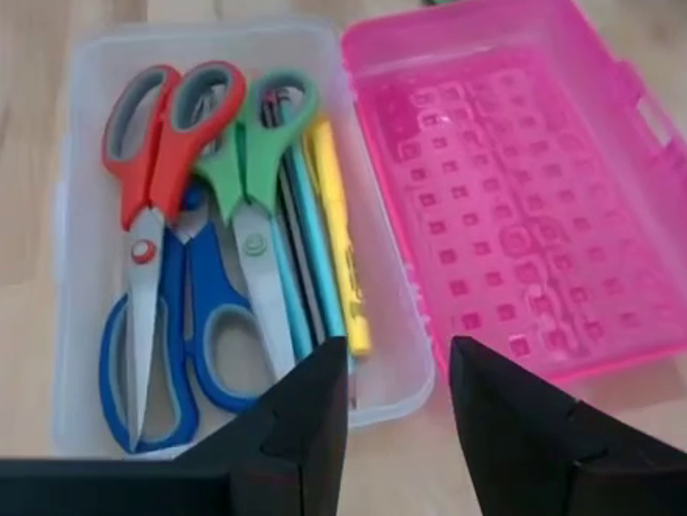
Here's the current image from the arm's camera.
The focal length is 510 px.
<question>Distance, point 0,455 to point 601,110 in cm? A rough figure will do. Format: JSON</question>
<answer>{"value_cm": 32}</answer>
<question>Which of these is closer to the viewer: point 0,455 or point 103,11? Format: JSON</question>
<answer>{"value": "point 0,455"}</answer>
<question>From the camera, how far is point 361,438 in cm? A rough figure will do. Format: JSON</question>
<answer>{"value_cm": 20}</answer>
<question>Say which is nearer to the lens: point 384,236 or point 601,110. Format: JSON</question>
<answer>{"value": "point 384,236"}</answer>
